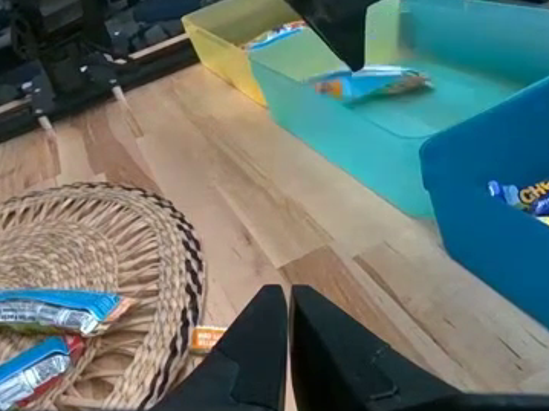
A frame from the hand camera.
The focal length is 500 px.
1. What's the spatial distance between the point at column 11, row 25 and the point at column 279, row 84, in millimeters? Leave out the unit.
381
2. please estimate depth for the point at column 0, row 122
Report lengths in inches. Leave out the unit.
26.4
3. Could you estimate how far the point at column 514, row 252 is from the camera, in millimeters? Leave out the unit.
245
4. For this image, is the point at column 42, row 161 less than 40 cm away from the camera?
No.
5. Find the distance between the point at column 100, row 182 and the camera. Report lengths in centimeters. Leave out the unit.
49.9
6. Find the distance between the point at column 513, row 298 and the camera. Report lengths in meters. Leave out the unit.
0.264
